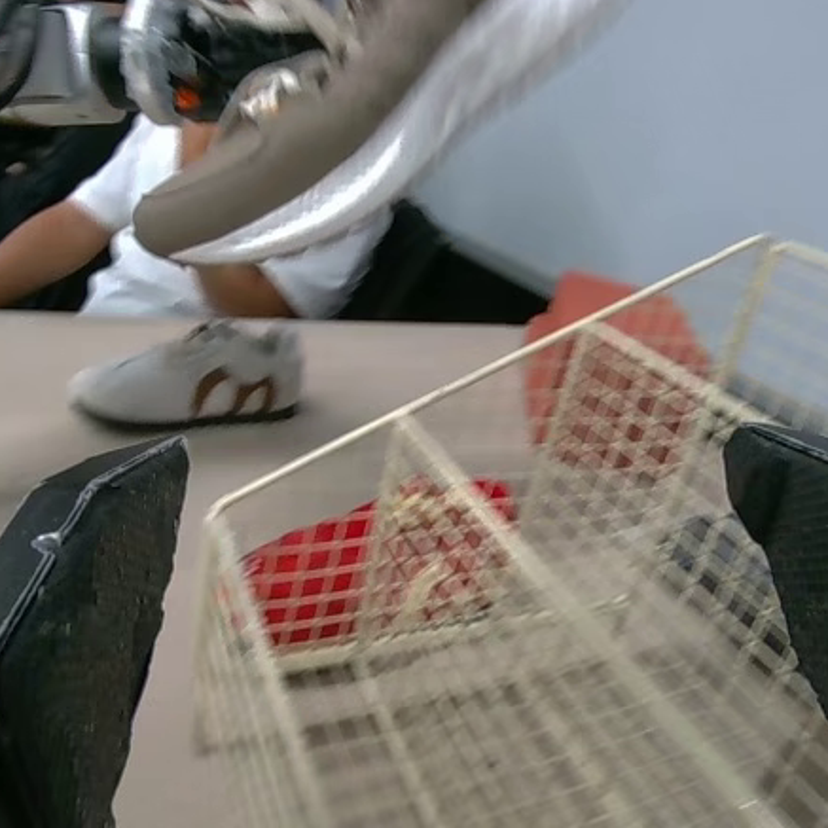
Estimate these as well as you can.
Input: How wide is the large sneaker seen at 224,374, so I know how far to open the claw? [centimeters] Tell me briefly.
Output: Around 5.8 cm, I'd say.
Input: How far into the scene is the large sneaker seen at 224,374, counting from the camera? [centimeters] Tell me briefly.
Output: Estimated at 49.2 cm.
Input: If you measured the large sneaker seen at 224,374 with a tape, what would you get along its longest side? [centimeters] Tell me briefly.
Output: It comes to about 15.3 cm.
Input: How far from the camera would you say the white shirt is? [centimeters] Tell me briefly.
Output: The white shirt sits about 94.9 cm away.
